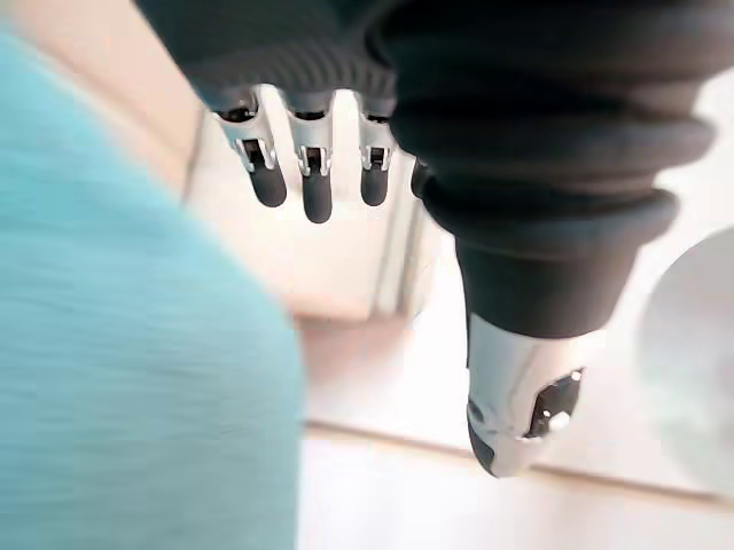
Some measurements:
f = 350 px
- Report the depth value at the spot at pixel 38,270. [millimetres]
- The distance between the lens and the spot at pixel 38,270 is 81 millimetres.
- Say the depth of the spot at pixel 60,175. [millimetres]
- The camera is separated from the spot at pixel 60,175 by 92 millimetres.
- Estimate depth: the spot at pixel 360,75. [millimetres]
- Seen from the camera, the spot at pixel 360,75 lies at a depth of 60 millimetres.
- How far from the camera would you say the spot at pixel 40,229 is (millimetres)?
- The depth of the spot at pixel 40,229 is 84 millimetres.
- Say whether the spot at pixel 359,400 is located less than 2000 millimetres from the camera that shot this. Yes or no?
- yes
